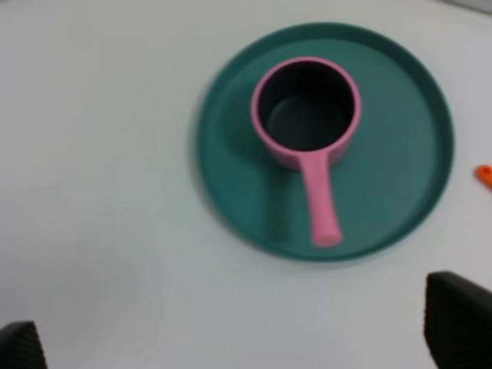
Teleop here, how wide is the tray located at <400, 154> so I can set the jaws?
Approximately 9.2 inches.
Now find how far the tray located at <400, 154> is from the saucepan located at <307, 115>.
I'd say 3.6 inches.
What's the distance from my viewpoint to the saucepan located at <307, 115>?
About 17.5 inches from the camera.
